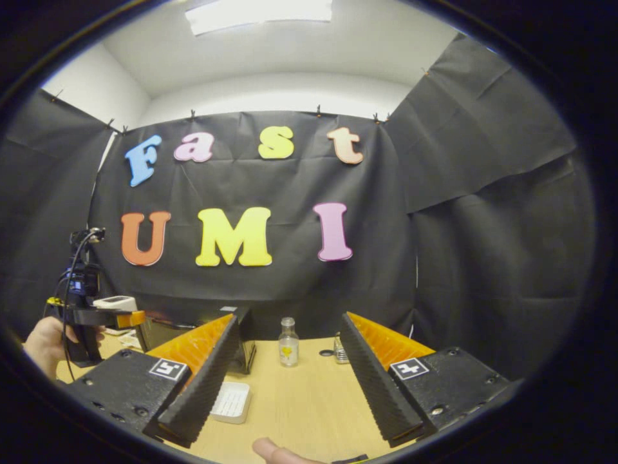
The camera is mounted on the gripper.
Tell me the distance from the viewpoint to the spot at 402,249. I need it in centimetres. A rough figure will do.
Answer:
96 cm.
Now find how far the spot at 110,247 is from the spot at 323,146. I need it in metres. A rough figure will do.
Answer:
1.32 m.
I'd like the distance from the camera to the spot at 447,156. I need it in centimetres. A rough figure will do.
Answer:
70 cm.
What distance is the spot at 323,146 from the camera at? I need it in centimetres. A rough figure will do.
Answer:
104 cm.
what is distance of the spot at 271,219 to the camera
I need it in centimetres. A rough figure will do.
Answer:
93 cm.
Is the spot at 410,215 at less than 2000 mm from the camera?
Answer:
Yes.
